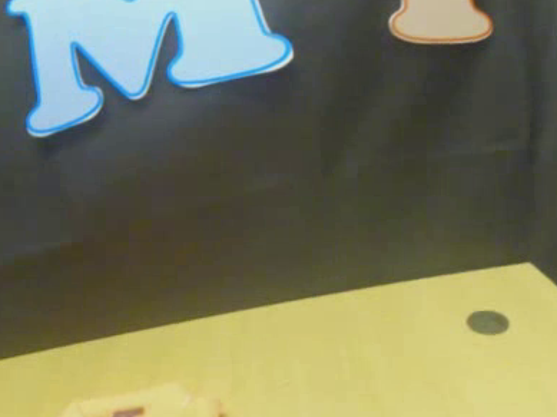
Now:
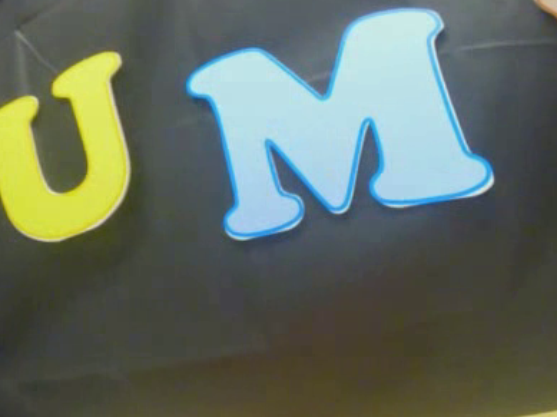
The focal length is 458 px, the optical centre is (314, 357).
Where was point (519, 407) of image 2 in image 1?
[335, 281]
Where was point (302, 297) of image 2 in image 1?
[109, 182]
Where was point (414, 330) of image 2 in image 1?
[218, 206]
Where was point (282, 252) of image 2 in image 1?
[87, 145]
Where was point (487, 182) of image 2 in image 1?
[286, 58]
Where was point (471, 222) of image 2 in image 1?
[275, 100]
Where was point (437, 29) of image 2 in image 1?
out of view
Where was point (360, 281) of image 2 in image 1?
[162, 161]
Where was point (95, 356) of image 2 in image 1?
out of view
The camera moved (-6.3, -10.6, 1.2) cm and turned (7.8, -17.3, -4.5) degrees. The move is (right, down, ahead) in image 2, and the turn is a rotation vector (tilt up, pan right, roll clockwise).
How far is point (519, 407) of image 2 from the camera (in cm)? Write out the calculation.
Same point in image 1: (335, 281)
Lens distortion: too large to triangulate
Estimated depth ≈ 60.4 cm
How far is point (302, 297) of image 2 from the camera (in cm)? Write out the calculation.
Same point in image 1: (109, 182)
Lens distortion: too large to triangulate
Estimated depth ≈ 58.3 cm
